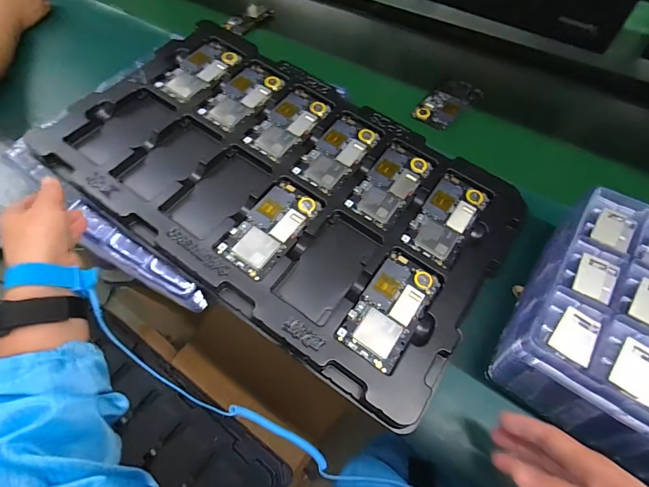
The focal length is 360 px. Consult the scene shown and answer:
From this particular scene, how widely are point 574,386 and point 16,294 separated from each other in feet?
1.483

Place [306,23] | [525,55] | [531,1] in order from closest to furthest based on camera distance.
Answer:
[531,1]
[525,55]
[306,23]

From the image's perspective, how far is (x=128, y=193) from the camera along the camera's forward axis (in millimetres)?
429

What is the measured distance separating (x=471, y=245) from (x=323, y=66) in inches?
26.80

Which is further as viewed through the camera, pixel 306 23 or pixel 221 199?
pixel 306 23

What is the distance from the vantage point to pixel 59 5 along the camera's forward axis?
0.812 m

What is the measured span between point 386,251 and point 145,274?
11.09 inches

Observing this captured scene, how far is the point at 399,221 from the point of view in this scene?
1.470 ft

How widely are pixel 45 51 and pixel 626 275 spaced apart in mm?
1038

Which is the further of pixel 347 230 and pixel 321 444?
pixel 321 444

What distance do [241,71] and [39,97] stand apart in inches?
17.94

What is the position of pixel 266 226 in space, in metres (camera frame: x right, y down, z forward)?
(-0.069, -0.020, 0.427)

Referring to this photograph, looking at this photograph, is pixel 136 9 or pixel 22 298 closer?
pixel 22 298

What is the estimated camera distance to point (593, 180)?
53.7 cm

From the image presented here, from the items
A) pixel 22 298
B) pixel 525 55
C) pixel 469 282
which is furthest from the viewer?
pixel 525 55

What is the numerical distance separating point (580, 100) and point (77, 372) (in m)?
0.918

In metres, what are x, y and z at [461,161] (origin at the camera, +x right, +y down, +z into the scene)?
(0.189, -0.113, 0.493)

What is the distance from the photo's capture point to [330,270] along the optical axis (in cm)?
42.6

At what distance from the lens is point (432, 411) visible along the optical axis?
0.375 m

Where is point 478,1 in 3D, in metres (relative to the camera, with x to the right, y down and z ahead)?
(0.288, -0.453, 0.669)

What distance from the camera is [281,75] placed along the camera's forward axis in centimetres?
53.9

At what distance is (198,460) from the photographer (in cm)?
60.6

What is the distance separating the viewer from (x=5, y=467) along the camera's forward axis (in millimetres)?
231
